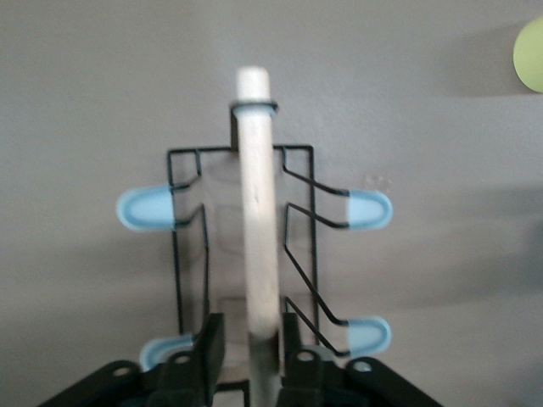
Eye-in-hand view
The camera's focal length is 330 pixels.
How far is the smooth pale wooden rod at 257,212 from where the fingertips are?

The smooth pale wooden rod at 257,212 is 63 millimetres away.

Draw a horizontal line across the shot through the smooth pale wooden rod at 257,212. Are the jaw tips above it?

No.

